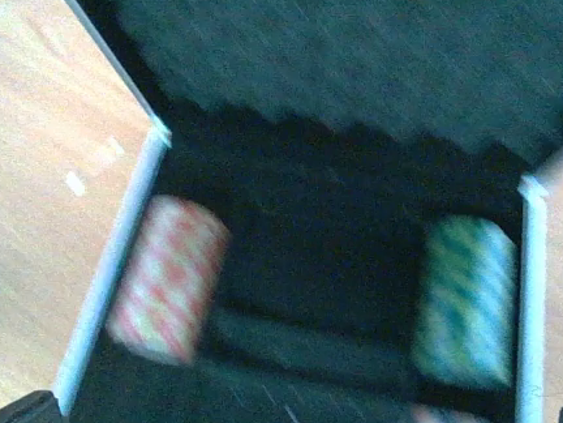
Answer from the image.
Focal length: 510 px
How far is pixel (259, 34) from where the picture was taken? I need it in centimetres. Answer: Looks like 20.4 centimeters.
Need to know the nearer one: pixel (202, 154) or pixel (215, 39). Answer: Should be pixel (215, 39).
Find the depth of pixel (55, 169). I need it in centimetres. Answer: The depth is 31.7 centimeters.
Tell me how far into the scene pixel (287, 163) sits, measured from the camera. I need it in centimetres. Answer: Maybe 26.3 centimeters.
